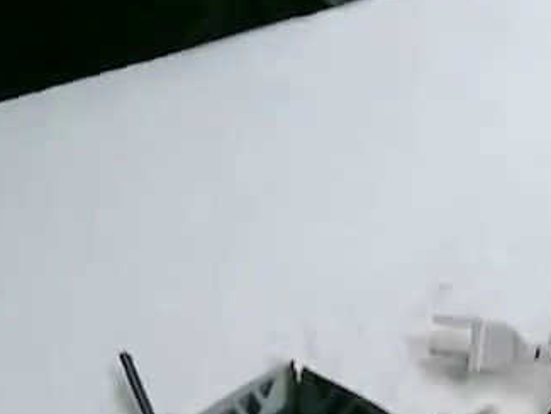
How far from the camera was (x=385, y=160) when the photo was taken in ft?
1.04

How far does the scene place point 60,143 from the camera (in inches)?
14.20

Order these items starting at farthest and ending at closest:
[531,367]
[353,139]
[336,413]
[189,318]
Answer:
[353,139] → [189,318] → [531,367] → [336,413]

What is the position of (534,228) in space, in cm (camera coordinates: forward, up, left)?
(28.2, -0.8, -9.7)

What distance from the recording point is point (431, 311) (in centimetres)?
26.7

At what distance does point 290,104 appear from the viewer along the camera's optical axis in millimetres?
349

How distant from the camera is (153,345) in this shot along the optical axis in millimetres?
281

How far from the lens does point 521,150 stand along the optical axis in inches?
12.13

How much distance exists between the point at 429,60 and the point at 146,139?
0.439 ft

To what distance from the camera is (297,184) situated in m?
0.32

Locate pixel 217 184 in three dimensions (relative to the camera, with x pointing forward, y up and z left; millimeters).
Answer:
(326, 10, 24)

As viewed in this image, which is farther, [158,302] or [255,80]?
[255,80]

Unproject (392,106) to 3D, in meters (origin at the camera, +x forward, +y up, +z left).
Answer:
(0.337, 0.044, -0.051)

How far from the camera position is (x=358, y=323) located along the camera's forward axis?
0.27m

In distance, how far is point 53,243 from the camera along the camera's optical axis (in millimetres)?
323

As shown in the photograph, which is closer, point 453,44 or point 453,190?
point 453,190

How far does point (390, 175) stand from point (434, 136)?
0.03m

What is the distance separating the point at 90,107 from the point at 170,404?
6.51 inches

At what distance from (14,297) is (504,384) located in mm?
188

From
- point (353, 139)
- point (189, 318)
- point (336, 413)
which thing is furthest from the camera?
point (353, 139)

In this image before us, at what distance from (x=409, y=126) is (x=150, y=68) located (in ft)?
0.44

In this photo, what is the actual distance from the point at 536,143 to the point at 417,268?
7.8 cm
